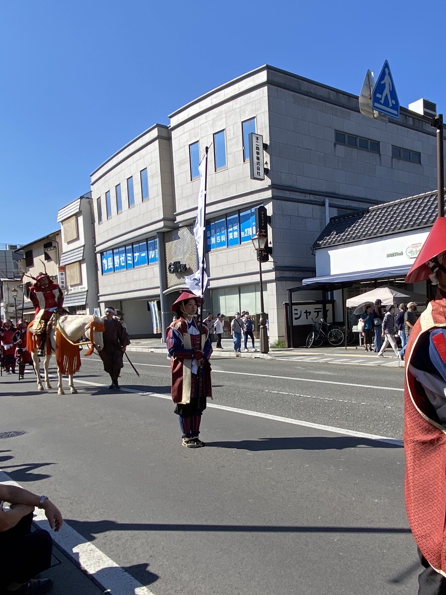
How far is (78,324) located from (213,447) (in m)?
6.60

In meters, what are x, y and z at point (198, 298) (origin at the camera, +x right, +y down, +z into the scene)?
(-0.28, 0.02, 6.70)

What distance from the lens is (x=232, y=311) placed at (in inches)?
1118

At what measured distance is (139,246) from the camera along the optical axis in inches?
1444

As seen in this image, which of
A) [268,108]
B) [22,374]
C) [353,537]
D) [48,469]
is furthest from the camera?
[268,108]

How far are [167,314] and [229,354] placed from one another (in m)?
11.6

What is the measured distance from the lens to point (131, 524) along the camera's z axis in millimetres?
4473

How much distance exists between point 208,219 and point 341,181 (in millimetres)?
7251

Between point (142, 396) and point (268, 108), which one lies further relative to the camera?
point (268, 108)

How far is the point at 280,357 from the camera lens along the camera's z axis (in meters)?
20.1

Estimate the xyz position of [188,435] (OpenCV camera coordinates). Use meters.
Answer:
(-0.44, 1.79, 6.98)

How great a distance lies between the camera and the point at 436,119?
13.4 m

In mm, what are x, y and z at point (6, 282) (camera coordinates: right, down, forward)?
(-24529, -1479, 64669)

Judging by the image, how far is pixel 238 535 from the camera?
4034 mm

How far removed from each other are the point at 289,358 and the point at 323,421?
11863mm

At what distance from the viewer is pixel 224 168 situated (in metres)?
28.6

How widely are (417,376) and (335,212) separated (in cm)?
2652

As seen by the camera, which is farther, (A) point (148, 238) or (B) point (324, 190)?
(A) point (148, 238)

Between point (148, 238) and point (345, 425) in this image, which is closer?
point (345, 425)

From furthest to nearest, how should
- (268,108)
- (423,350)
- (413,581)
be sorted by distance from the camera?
(268,108), (413,581), (423,350)

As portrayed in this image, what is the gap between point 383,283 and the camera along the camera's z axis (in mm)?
21918

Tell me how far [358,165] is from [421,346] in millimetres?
29254

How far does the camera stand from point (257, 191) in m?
26.1
